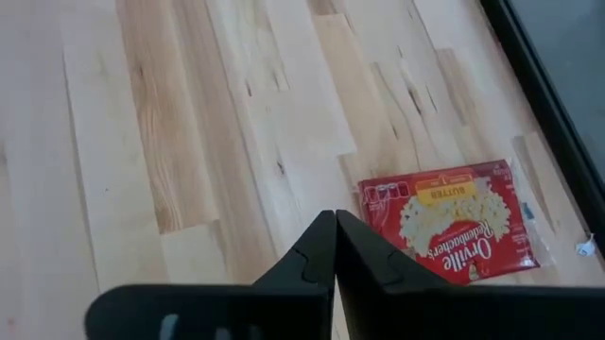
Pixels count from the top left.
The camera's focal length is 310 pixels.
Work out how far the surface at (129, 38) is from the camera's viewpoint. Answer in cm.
25.6 cm or so.
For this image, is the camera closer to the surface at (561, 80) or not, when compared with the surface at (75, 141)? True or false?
False
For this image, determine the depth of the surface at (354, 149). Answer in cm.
The depth is 27.9 cm.
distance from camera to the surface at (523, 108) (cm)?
34.9 cm.
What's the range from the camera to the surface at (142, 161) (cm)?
The surface at (142, 161) sits about 23.2 cm away.
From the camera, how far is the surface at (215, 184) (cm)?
The depth is 24.0 cm.
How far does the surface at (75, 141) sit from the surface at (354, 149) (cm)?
22.1 cm or so.
